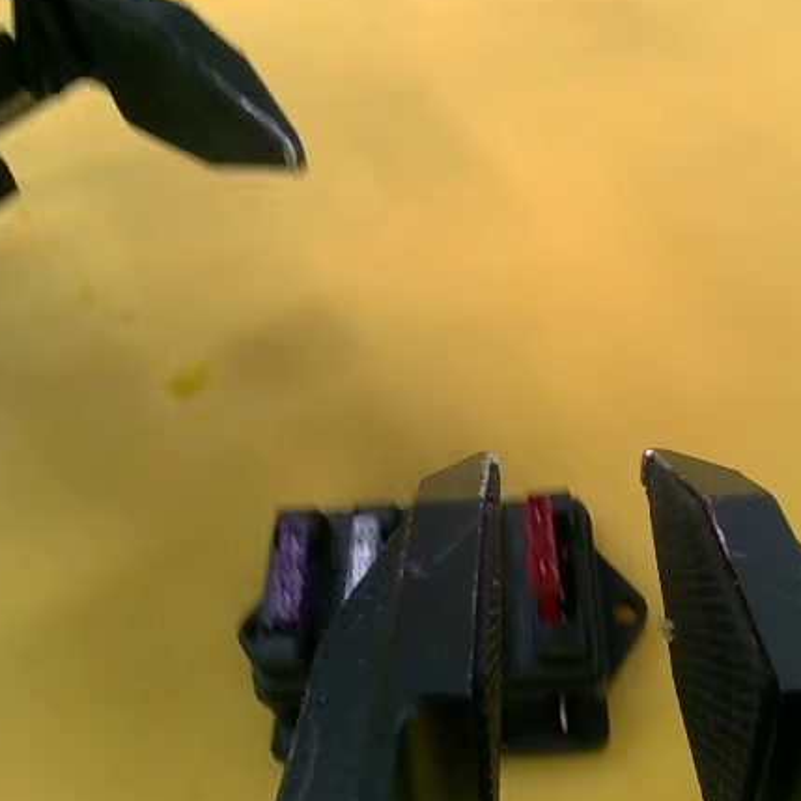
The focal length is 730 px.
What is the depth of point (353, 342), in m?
0.198
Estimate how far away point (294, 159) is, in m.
0.129
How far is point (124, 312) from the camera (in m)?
0.209
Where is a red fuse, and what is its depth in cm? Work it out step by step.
Position in the image: (538, 508)
Edge pixels: (535, 497), (550, 621)
Size in pixels = √((550 − 535)² + (621 − 497)²) = 125 px
Actual size ≈ 2.3 cm
Distance from the camera = focal length × actual size / size in pixels = 730 × 2.3 / 125 = 13.4 cm
